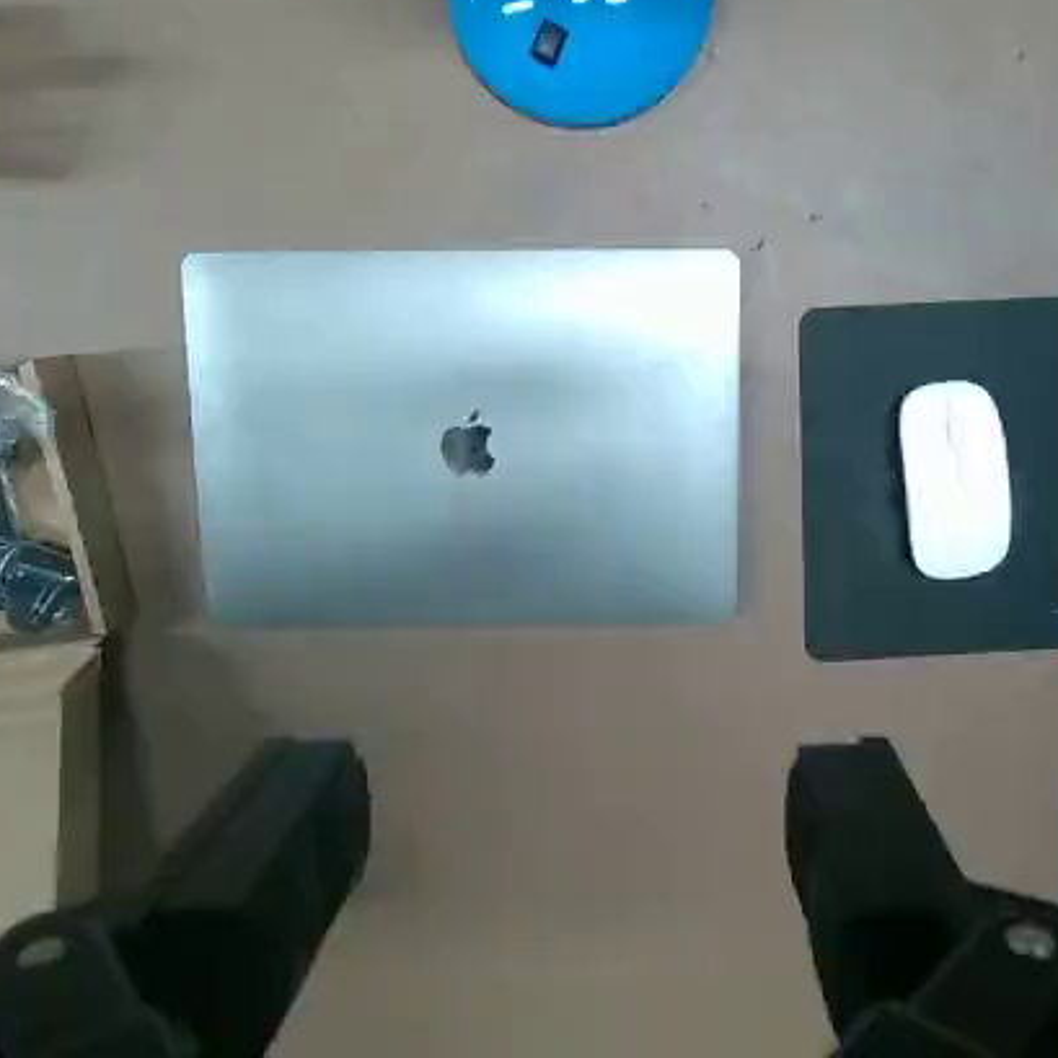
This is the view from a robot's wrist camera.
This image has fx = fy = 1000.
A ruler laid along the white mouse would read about 112 millimeters.
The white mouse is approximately 58 millimeters in width.
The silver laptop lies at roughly 560 millimeters from the camera.
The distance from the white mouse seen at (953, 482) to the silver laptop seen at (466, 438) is 271 millimeters.
